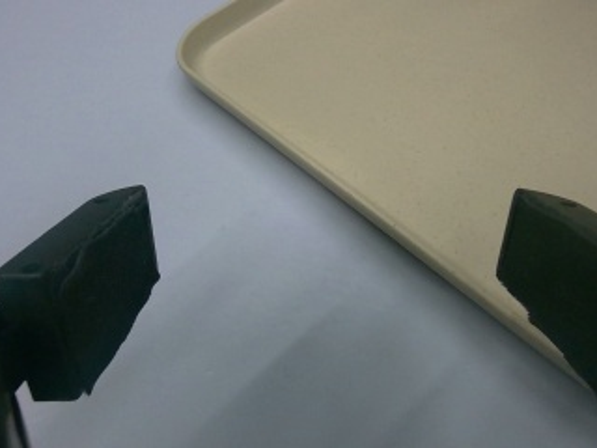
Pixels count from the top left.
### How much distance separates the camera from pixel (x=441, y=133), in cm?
17.2 cm.

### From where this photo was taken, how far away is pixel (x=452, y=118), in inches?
6.9 in.

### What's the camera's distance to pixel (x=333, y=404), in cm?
12.5 cm.

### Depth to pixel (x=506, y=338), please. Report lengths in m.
0.127 m.

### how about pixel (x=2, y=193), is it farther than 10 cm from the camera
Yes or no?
Yes.

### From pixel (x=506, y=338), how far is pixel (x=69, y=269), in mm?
123 mm.

